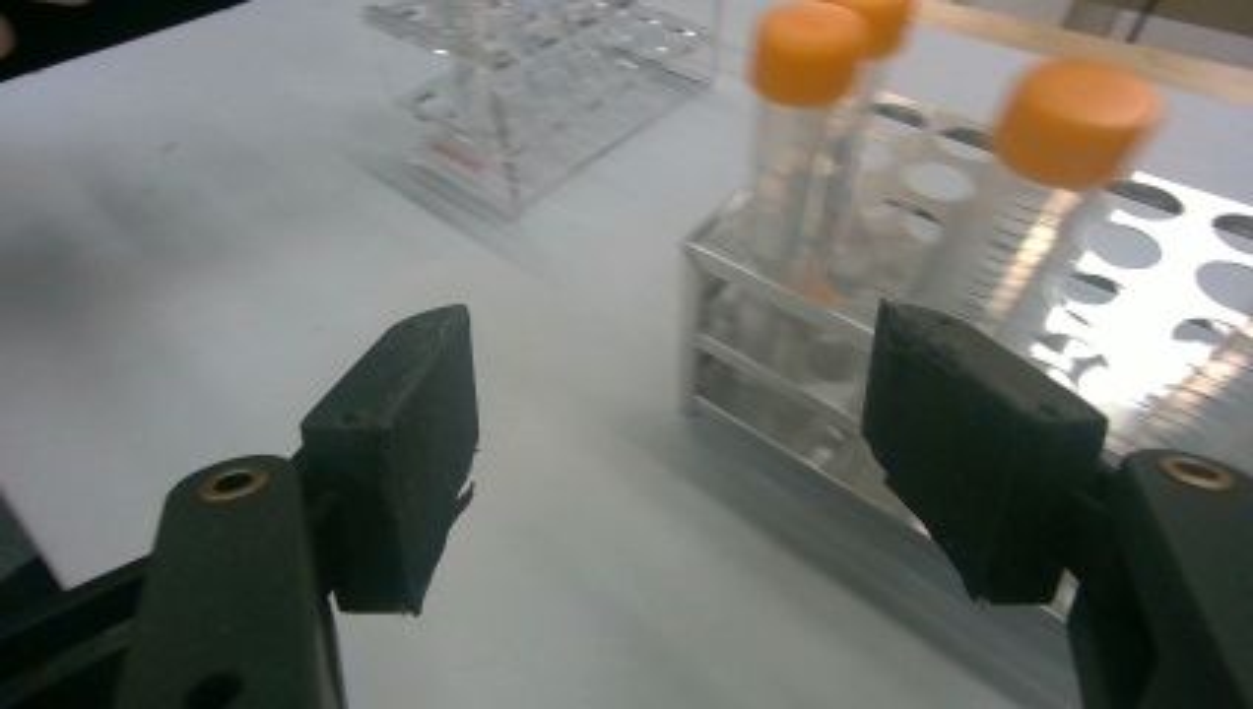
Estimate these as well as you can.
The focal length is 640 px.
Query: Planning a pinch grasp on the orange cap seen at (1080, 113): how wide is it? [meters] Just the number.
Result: 0.019
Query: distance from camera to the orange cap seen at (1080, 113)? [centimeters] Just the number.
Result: 9.4
